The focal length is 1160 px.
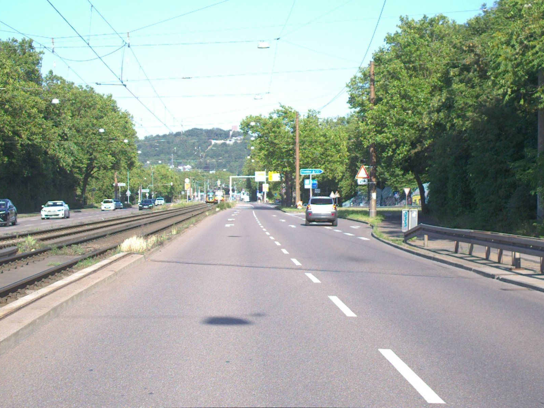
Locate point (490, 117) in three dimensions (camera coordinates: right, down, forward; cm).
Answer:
(812, -321, 4347)

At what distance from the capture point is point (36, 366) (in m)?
9.87

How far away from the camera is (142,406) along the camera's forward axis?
8.16 metres

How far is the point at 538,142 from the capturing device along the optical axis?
3975 cm

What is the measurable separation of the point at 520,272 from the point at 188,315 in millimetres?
10542

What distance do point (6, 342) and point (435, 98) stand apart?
233ft

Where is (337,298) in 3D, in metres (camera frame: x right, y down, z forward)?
(0.97, 1.38, 17.23)

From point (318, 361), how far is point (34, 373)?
257cm

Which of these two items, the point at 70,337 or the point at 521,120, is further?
the point at 521,120

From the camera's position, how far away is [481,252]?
29367 mm

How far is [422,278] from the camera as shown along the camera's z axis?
22.4m

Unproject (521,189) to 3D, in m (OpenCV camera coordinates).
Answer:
(8.81, -0.51, 41.22)

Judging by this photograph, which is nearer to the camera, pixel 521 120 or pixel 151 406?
pixel 151 406

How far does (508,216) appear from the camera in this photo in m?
42.2

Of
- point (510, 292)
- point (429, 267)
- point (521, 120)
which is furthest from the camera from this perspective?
point (521, 120)

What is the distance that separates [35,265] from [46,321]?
42.3 ft

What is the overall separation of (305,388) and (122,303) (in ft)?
22.7

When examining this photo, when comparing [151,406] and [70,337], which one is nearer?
[151,406]

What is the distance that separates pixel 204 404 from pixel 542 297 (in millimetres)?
11155

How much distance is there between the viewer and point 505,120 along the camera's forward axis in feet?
136

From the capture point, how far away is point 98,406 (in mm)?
8188

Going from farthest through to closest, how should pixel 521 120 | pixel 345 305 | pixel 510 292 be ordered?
pixel 521 120 → pixel 510 292 → pixel 345 305

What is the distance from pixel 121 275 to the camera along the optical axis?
1982cm
